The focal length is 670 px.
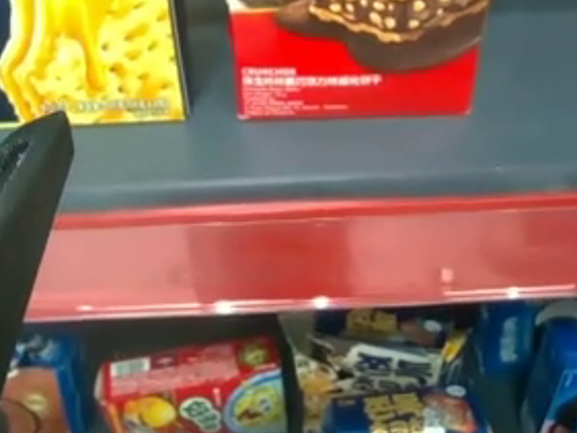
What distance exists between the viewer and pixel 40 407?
60.0cm

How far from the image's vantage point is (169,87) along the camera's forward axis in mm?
268

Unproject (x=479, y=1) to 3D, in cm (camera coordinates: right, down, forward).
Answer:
(7.0, -8.0, 24.4)

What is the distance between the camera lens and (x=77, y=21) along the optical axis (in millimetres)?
245

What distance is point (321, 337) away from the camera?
53.3cm

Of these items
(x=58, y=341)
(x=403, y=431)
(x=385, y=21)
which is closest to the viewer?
(x=385, y=21)

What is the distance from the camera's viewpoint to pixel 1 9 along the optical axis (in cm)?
24.2

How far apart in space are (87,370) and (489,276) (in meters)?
0.44

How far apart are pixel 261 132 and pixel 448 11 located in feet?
0.28

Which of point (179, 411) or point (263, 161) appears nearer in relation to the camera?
point (263, 161)

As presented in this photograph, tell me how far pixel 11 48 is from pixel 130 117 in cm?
5.3

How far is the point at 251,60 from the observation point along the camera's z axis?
10.23 inches

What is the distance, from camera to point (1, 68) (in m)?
0.26

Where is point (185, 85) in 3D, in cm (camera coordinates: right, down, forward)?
(-4.2, -5.4, 27.0)

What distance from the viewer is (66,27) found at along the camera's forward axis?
0.25 m

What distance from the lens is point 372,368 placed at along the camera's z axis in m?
0.54

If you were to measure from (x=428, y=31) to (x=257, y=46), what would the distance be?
0.07m

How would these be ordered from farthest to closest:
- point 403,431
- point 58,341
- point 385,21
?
point 58,341 > point 403,431 > point 385,21

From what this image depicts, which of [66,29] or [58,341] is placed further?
[58,341]

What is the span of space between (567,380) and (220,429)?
30.2cm

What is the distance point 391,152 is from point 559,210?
0.07 meters

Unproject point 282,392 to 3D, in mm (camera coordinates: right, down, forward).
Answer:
(-6, 156, 605)

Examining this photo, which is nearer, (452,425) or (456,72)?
(456,72)
